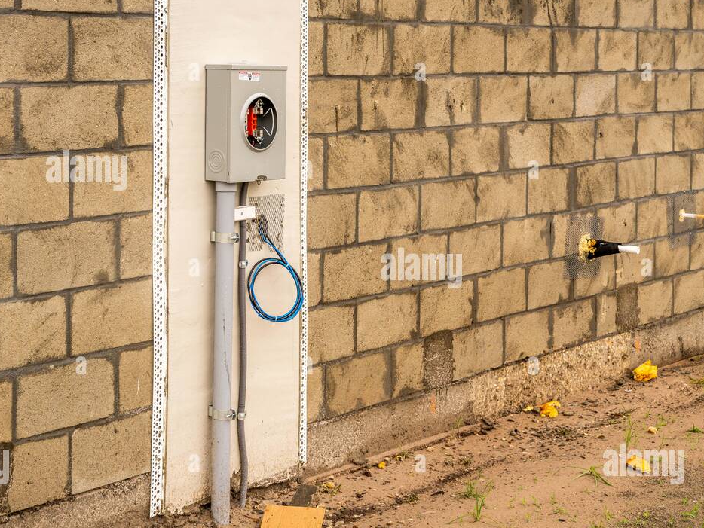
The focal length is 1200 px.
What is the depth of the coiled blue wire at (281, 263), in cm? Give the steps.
Edge pixels: (263, 221), (263, 319)
Physical span ≈ 39.1 cm
Span in the image = 319 - 221 = 98 px
Depth = focal length · physical span / span in the image = 1200 · 39.1 / 98 = 478.8 cm
